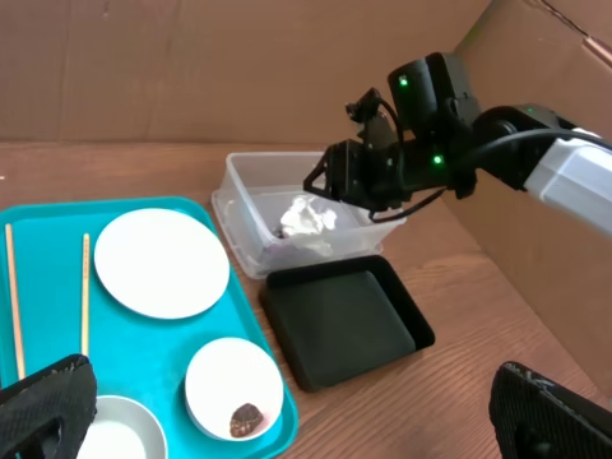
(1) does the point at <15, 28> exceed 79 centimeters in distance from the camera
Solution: No
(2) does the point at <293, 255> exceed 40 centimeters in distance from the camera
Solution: Yes
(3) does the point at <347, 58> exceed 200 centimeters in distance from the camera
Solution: No
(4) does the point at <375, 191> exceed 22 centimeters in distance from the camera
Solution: Yes
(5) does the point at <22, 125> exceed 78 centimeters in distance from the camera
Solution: No
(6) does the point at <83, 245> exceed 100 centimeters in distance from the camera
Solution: No
